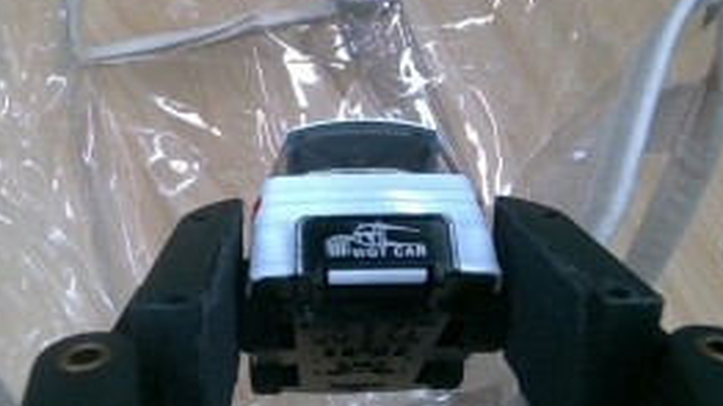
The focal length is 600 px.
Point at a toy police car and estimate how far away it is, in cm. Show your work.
Pixel: (371, 313)
Edges: (249, 259), (492, 252)
Apparent span = √((492 - 249)² + (259 - 252)²) = 243 px
True span ≈ 3.8 cm
Depth = focal length · true span / apparent span = 600 · 3.8 / 243 = 9.4 cm
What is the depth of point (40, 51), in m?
0.321
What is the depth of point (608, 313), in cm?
7.0
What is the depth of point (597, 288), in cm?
7.3
